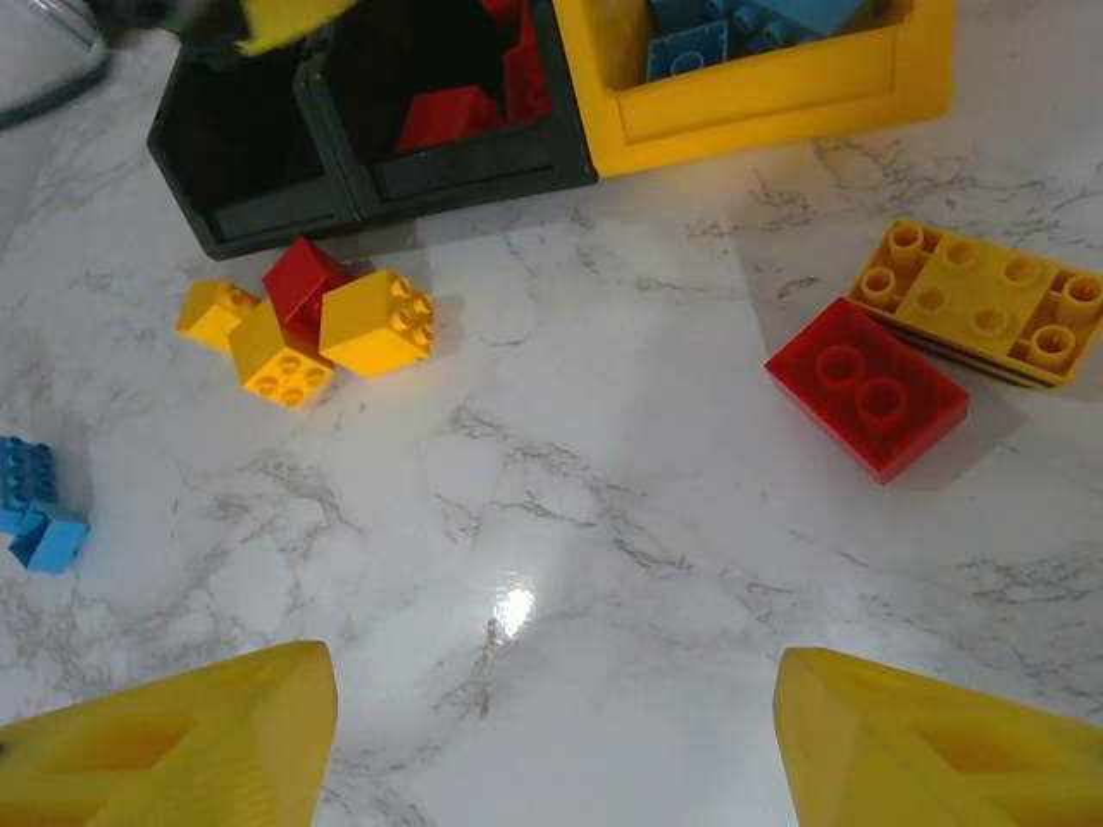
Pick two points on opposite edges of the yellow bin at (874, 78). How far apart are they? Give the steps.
Physical size ≈ 12.2 cm
Opposite edges: (574, 87), (950, 87)
Size in the image = 950 − 574 = 376 px
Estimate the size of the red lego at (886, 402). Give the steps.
Physical size ≈ 4.9 cm
Opposite edges: (807, 328), (931, 444)
Size in the image = √((931 − 807)² + (444 − 328)²) = 170 px
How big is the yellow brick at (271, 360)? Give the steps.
Physical size ≈ 4.9 cm
Opposite edges: (238, 326), (308, 397)
Size in the image = √((308 − 238)² + (397 − 326)²) = 100 px
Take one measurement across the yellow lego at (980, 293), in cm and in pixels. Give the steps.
Physical size ≈ 3.5 cm
Opposite edges: (959, 362), (995, 245)
Size in the image = √((995 − 959)² + (362 − 245)²) = 122 px
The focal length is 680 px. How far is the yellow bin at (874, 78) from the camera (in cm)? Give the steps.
Distance from the camera = focal length × physical size / size in the image = 680 × 12.2 / 376 = 22.1 cm
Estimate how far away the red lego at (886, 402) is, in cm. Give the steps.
Distance from the camera = focal length × physical size / size in the image = 680 × 4.9 / 170 = 19.6 cm
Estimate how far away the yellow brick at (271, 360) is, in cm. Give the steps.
Distance from the camera = focal length × physical size / size in the image = 680 × 4.9 / 100 = 33.3 cm
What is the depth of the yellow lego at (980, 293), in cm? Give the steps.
Distance from the camera = focal length × physical size / size in the image = 680 × 3.5 / 122 = 19.5 cm
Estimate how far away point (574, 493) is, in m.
0.257
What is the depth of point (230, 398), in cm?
37.9
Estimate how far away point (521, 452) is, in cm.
27.4
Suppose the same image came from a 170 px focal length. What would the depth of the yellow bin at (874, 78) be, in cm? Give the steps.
Distance from the camera = focal length × physical size / size in the image = 170 × 12.2 / 376 = 5.5 cm
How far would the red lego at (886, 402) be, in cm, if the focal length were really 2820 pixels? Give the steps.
Distance from the camera = focal length × physical size / size in the image = 2820 × 4.9 / 170 = 81.3 cm
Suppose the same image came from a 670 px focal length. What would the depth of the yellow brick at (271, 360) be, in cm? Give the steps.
Distance from the camera = focal length × physical size / size in the image = 670 × 4.9 / 100 = 32.8 cm
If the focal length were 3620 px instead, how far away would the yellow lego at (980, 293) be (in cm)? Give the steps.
Distance from the camera = focal length × physical size / size in the image = 3620 × 3.5 / 122 = 103.9 cm
